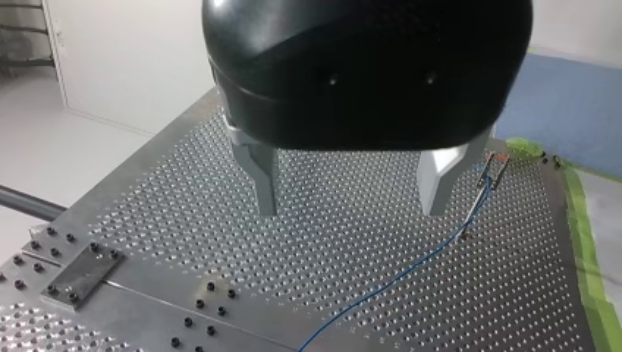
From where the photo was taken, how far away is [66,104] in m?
2.028

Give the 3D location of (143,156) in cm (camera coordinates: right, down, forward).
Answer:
(-30.8, -6.0, 79.5)

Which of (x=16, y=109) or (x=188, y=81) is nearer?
(x=188, y=81)

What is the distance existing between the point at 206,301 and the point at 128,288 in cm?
10.1

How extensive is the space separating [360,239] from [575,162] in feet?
2.322

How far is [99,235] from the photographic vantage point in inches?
25.03

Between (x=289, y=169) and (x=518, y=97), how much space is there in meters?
0.782

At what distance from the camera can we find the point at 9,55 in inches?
83.73

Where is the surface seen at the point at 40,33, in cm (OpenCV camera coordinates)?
(-128.7, -73.3, 208.1)

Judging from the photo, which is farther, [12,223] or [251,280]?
[12,223]

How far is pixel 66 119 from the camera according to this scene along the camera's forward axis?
6.601 ft

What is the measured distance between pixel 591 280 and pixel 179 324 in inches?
25.62

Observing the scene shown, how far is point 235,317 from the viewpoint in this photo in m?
0.568

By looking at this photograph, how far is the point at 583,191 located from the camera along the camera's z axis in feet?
3.142

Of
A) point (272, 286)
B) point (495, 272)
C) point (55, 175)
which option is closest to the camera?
point (272, 286)

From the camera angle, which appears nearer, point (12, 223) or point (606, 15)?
point (606, 15)

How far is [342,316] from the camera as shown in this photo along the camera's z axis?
0.598m

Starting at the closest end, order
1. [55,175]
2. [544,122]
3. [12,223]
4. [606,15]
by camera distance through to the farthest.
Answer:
[544,122], [606,15], [12,223], [55,175]

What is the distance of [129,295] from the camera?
0.568 meters

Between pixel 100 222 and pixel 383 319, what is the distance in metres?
0.431

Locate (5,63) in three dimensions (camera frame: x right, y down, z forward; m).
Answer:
(-1.477, -0.599, 2.113)

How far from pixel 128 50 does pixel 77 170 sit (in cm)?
51.6

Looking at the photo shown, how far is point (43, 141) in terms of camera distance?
1.867 metres
